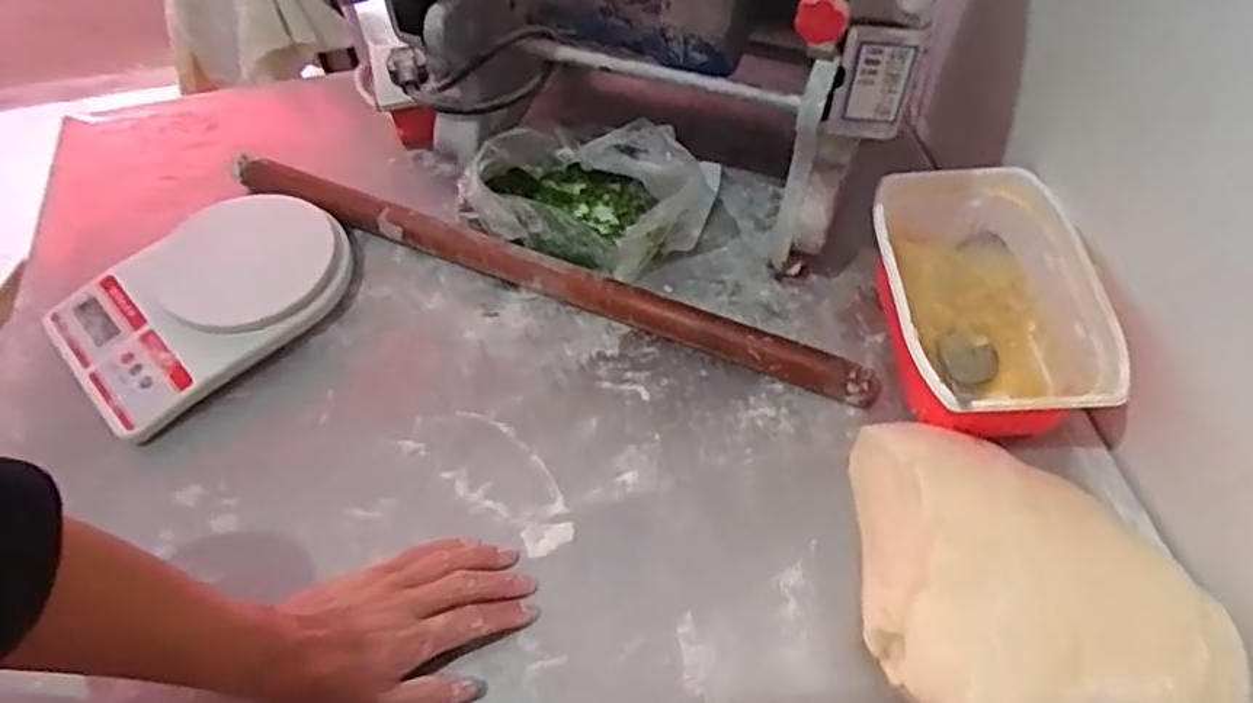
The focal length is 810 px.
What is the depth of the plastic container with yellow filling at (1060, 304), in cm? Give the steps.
Edge pixels: (1001, 166), (1001, 437)
Actual size: about 19.6 cm
Size in the image = 437 - 166 = 271 px
Depth = focal length * actual size / size in the image = 810 * 19.6 / 271 = 58.6 cm
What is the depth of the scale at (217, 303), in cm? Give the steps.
Edge pixels: (81, 387), (331, 214)
Actual size: about 24.0 cm
Size in the image = sqrt((331 - 81)^2 + (387 - 214)^2) = 304 px
Depth = focal length * actual size / size in the image = 810 * 24.0 / 304 = 63.9 cm
